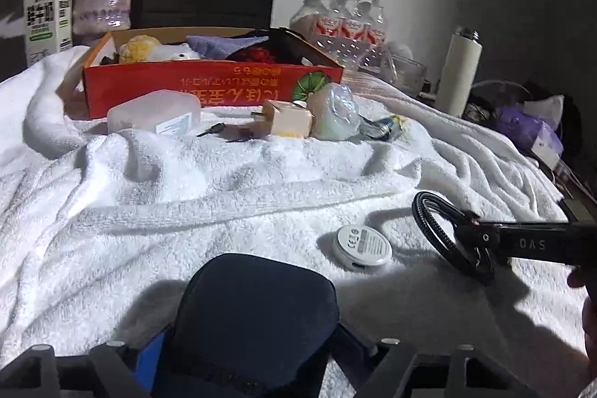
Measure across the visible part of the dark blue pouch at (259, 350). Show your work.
True size: about 6.1 cm
Edge pixels: (172, 323), (325, 370)
Apparent size = sqrt((325 - 172)^2 + (370 - 323)^2) = 160 px
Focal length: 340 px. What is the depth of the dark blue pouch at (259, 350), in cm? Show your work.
Distance = focal length * true size / apparent size = 340 * 6.1 / 160 = 13.0 cm
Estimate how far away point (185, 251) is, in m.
0.207
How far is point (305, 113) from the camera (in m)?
0.329
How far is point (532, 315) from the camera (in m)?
0.187
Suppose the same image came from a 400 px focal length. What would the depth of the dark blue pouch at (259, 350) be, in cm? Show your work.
Distance = focal length * true size / apparent size = 400 * 6.1 / 160 = 15.2 cm
